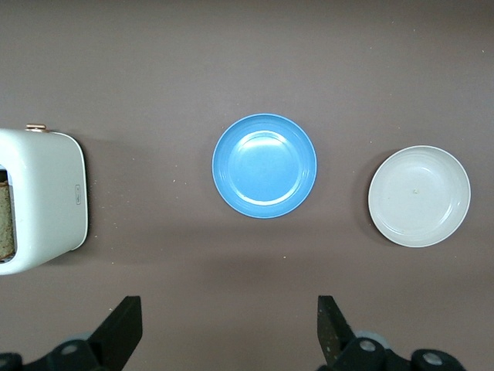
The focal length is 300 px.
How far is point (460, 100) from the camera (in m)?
0.581
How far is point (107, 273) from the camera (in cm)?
61.6
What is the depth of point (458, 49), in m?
0.572
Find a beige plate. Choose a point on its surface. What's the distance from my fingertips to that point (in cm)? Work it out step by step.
Where the fingertips would meet: at (230, 302), depth ≈ 16.4 cm
Beige plate: at (419, 196), depth ≈ 59.1 cm
Forward = object depth - fingertip depth = 59.1 - 16.4 = 42.7 cm
Right of the fingertips ≈ 34.8 cm
Down from the fingertips ≈ -4.7 cm
Total distance = √(forward² + right² + down²) = √(42.7² + 34.8² + (-4.7)²) = 55.3 cm
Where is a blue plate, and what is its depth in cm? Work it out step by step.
Position in the image: (265, 166)
Edge pixels: (212, 166), (316, 166)
Size in pixels = 316 - 212 = 104 px
Real size ≈ 19.9 cm
Distance from the camera = focal length · real size / size in pixels = 300 · 19.9 / 104 = 57.4 cm
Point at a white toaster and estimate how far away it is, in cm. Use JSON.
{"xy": [43, 201], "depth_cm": 46.5}
